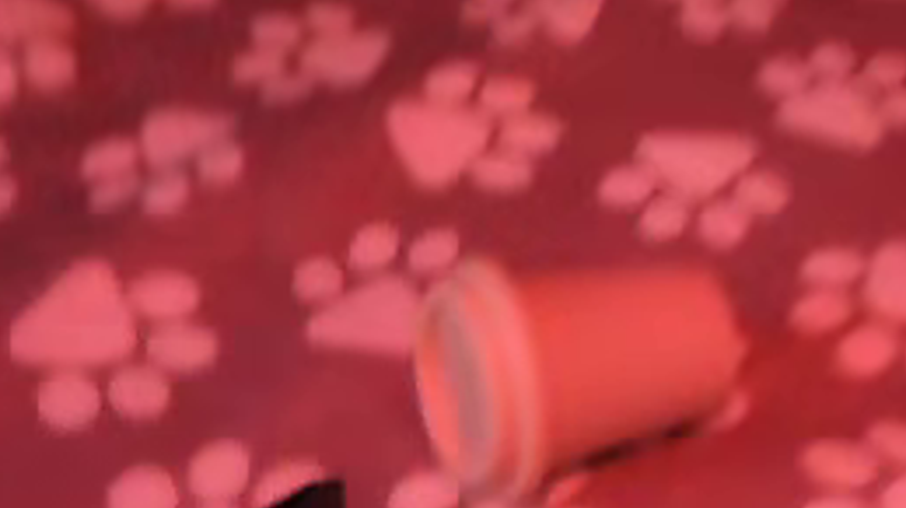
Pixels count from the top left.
> How long is the cup, measured along its longest visible side?
4.8 cm
> Looking at the cup, how wide is it?
2.9 cm
> What's the depth of the cup in this frame?
22.4 cm
